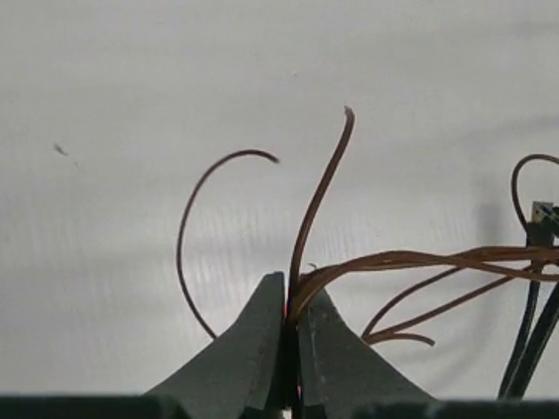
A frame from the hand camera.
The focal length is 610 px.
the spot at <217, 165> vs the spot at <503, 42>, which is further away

spot at <503, 42>

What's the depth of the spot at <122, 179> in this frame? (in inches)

12.3

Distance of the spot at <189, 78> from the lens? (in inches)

12.9

